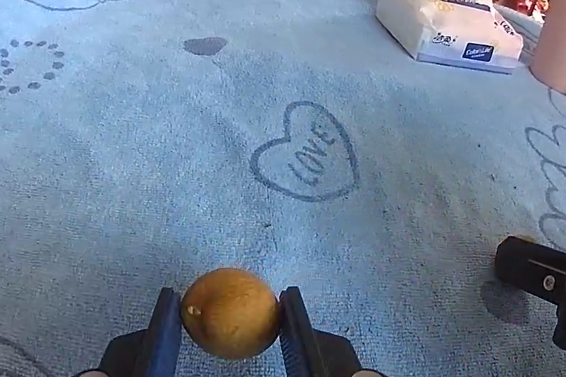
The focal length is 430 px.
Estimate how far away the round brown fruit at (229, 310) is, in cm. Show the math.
Real size ≈ 2.5 cm
Edges: (229, 268), (229, 359)
Size in the image = 359 - 268 = 91 px
Distance = focal length · real size / size in the image = 430 · 2.5 / 91 = 11.8 cm
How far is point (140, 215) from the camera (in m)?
0.18
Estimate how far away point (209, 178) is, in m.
0.20
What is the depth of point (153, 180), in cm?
19.8
